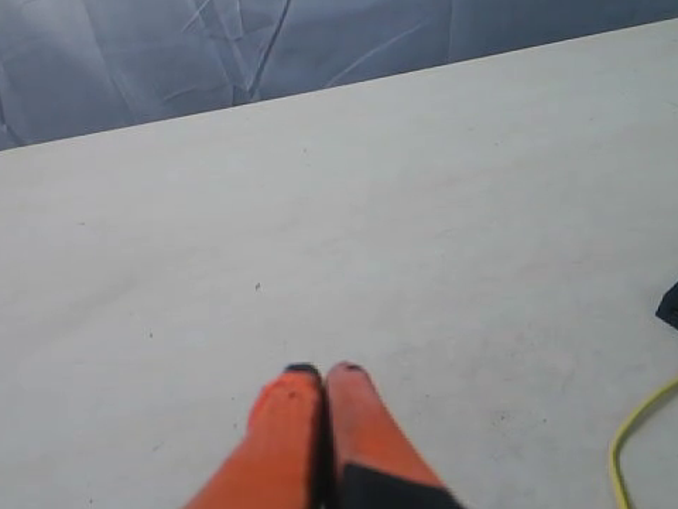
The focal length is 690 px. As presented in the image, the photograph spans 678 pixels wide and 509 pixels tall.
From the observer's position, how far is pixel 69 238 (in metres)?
0.567

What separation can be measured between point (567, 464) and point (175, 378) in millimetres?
254

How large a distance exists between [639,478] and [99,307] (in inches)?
14.83

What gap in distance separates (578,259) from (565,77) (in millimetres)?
246

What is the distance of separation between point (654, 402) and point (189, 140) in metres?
0.439

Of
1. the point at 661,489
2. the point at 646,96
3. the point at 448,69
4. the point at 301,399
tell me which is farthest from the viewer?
the point at 448,69

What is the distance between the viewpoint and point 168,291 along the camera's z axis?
524 mm

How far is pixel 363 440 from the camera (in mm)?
91

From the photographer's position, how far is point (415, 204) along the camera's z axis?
57.8 cm

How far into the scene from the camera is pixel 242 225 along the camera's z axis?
568 mm

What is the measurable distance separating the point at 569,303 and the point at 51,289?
15.15 inches

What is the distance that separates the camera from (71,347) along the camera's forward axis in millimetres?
493

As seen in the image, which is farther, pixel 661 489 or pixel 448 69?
pixel 448 69

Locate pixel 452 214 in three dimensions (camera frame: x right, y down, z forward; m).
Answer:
(0.093, -0.033, 0.569)

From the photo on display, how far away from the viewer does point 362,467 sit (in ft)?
0.277

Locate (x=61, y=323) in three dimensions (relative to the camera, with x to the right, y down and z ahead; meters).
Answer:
(-0.203, 0.050, 0.508)

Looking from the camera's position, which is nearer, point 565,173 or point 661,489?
point 661,489

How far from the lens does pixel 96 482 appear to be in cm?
42.5

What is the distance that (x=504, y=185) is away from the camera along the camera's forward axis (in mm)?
589

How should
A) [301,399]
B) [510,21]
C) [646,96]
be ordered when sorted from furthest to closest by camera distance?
[510,21], [646,96], [301,399]

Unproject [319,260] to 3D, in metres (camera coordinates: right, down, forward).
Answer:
(-0.015, 0.005, 0.539)

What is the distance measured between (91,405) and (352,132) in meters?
0.334
